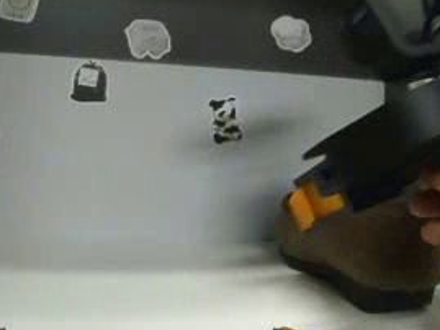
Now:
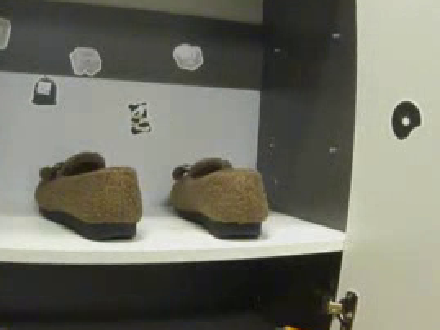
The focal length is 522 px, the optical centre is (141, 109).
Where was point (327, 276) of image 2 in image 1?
out of view
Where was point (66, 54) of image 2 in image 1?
[120, 30]
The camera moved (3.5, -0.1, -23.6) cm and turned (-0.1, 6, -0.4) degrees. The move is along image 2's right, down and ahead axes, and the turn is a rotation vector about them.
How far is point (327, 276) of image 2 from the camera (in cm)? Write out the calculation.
Match in image 1: out of view, so can't triangulate
Depth by eye: about 57.0 cm
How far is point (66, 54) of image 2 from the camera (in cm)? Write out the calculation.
Match in image 1: (120, 30)
Lens distortion: too large to triangulate
Depth by eye: about 74.1 cm
